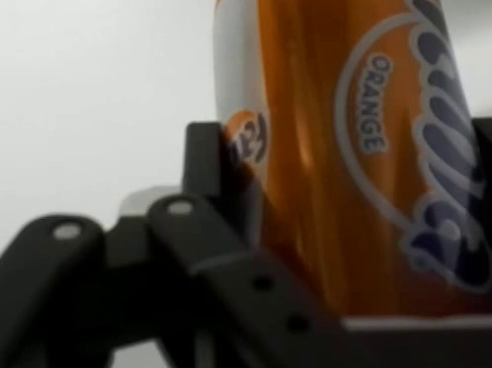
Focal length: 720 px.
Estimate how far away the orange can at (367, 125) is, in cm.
14.9
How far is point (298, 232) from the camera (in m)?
0.13
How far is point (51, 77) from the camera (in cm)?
27.9
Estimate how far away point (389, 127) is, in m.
0.14
